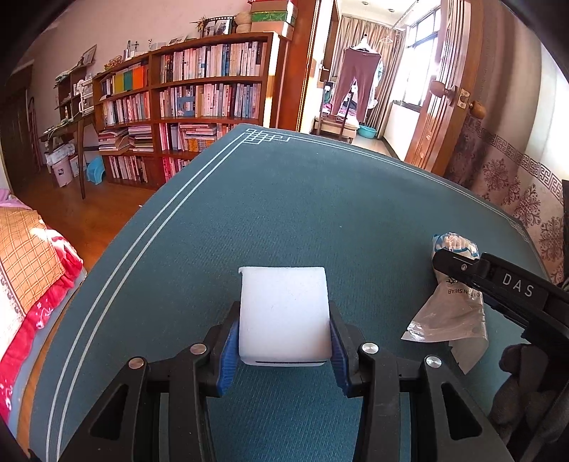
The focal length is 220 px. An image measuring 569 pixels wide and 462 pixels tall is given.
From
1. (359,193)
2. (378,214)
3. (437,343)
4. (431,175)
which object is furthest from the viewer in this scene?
(431,175)

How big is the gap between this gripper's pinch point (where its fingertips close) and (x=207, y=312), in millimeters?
53

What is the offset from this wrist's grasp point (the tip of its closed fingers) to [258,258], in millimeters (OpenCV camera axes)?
(-22, -28, 41)

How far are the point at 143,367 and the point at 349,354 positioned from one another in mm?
81

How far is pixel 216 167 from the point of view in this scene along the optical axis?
0.853 feet

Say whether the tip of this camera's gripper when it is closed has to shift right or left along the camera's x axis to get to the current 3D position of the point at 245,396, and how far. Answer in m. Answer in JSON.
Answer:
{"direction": "left", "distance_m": 0.023}

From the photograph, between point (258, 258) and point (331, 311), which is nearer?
point (331, 311)

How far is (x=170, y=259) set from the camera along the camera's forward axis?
15.9 centimetres

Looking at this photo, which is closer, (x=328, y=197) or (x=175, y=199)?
(x=175, y=199)

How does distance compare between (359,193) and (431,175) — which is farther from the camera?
(431,175)

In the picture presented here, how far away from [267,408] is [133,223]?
0.651 ft

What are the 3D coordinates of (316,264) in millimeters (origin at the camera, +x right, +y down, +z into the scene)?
(24, 12, 173)

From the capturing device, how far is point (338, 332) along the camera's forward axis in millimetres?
90

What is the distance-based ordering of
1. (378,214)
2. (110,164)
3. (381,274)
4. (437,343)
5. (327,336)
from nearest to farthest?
(327,336) < (437,343) < (381,274) < (378,214) < (110,164)

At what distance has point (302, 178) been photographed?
26.1 cm

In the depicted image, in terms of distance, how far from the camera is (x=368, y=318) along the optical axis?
5.72 inches

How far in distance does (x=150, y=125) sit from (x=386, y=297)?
5.370 ft

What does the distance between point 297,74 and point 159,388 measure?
4.475ft

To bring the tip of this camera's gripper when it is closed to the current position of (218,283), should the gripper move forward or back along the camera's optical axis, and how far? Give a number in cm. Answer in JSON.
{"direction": "forward", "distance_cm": 2.1}

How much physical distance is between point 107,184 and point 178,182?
209.0cm

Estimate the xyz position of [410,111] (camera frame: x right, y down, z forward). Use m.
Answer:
(1.855, -2.083, 2.413)

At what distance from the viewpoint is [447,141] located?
41.7cm

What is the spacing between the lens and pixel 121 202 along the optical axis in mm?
1334

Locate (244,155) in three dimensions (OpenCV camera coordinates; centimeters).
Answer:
(-6.0, -13.5, 28.9)

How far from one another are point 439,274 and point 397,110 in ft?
13.458

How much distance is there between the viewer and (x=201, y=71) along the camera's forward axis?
2.842ft

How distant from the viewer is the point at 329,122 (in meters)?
2.693
